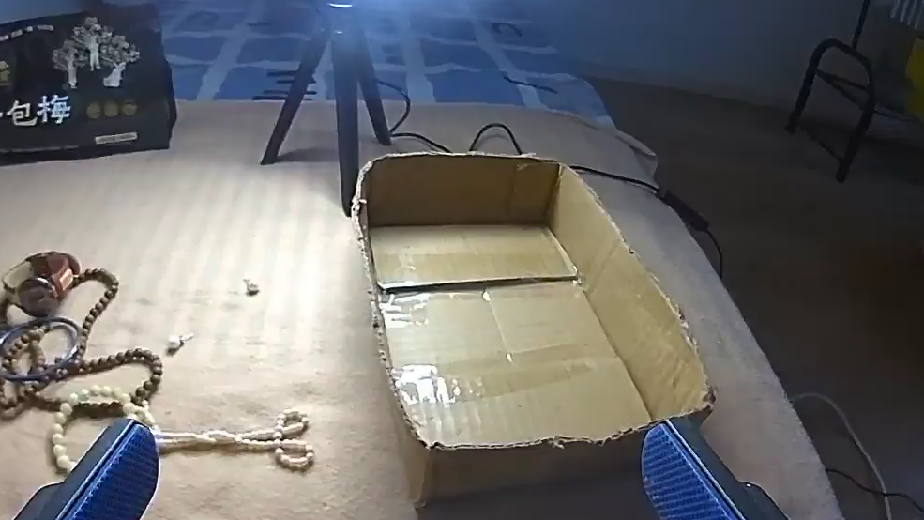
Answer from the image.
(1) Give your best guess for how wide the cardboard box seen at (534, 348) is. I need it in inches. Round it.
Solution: 7 in
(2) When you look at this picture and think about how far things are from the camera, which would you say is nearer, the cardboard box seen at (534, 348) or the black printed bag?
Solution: the cardboard box
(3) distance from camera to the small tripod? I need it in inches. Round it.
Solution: 18 in
